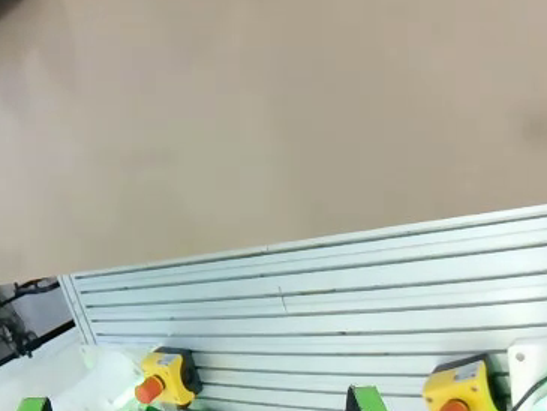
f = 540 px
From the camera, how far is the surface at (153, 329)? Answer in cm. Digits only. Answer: 89.9
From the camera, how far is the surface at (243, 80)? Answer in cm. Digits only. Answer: 48.9
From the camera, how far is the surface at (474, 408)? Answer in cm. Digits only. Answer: 53.9
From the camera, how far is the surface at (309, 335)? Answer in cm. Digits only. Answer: 71.8
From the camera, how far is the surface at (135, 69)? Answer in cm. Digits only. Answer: 55.2
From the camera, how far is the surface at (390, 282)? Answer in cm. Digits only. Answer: 63.0
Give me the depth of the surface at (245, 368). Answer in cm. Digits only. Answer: 80.7
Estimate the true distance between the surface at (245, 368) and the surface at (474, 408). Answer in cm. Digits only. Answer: 37.8
